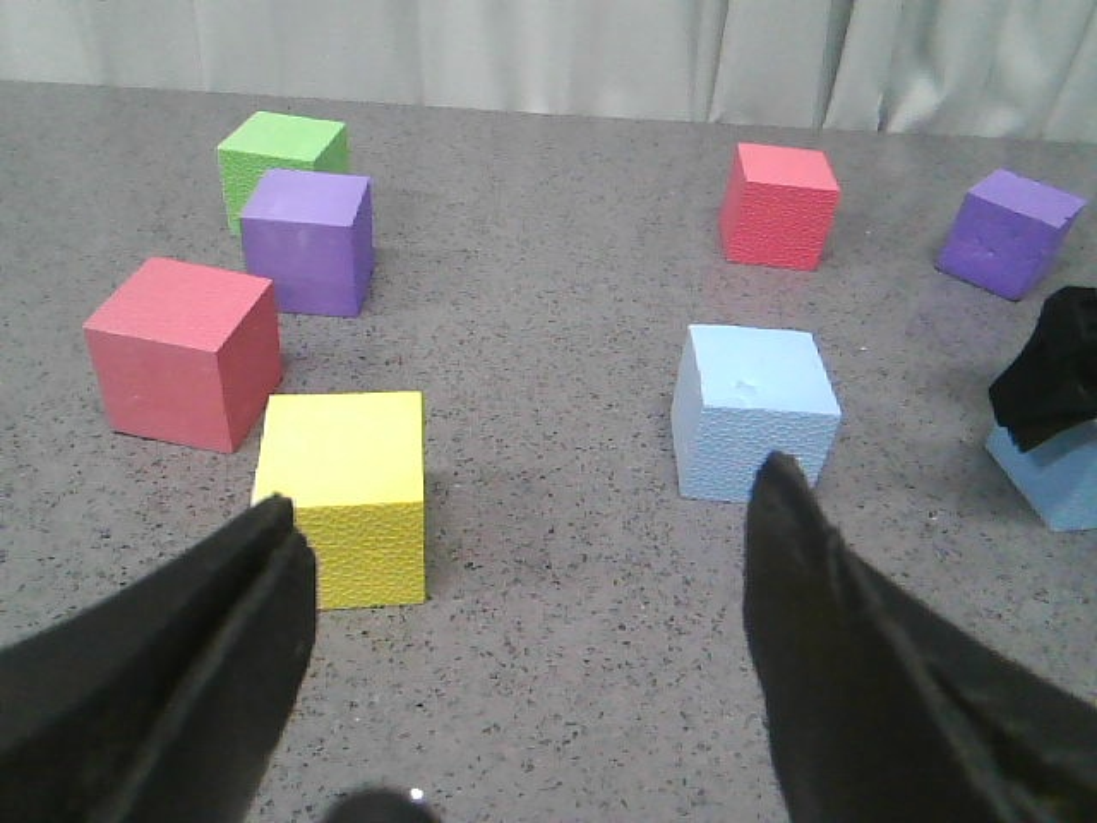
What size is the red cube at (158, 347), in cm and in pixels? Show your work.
Actual span ≈ 9.0 cm
Endpoints: (84, 334), (280, 371)
Apparent span = sqrt((280 - 84)^2 + (371 - 334)^2) = 199 px
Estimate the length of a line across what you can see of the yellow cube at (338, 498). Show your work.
Actual span ≈ 8.3 cm
Endpoints: (338, 395), (338, 607)
Apparent span = 607 - 395 = 212 px
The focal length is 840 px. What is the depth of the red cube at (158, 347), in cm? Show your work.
Distance = focal length * actual span / apparent span = 840 * 9.0 / 199 = 38.0 cm
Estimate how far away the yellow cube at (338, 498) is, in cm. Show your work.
Distance = focal length * actual span / apparent span = 840 * 8.3 / 212 = 32.9 cm
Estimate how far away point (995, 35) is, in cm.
74.8
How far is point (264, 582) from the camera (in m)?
0.095
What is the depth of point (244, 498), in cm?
37.5
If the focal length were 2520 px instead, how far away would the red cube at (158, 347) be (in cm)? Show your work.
Distance = focal length * actual span / apparent span = 2520 * 9.0 / 199 = 114.0 cm
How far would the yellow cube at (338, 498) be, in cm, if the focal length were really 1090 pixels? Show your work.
Distance = focal length * actual span / apparent span = 1090 * 8.3 / 212 = 42.7 cm
